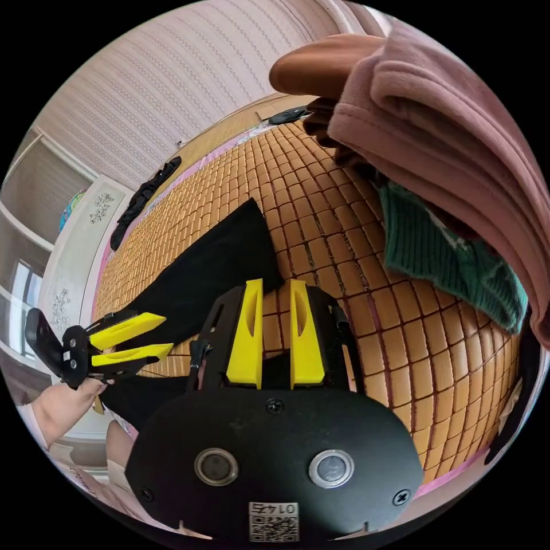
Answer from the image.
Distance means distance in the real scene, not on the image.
Let me check the distance from pixel <243, 337> to pixel <380, 377>. Tell me briefly.
Between pixel <243, 337> and pixel <380, 377>, the distance is 12.6 cm.
how far pixel <222, 225> from pixel <326, 219>
Tell me briefly.
The 3D distance between pixel <222, 225> and pixel <326, 219> comes to 16.5 cm.
Distance of pixel <222, 225> from the lens? Tell me briefly.
The depth at pixel <222, 225> is 24.7 cm.
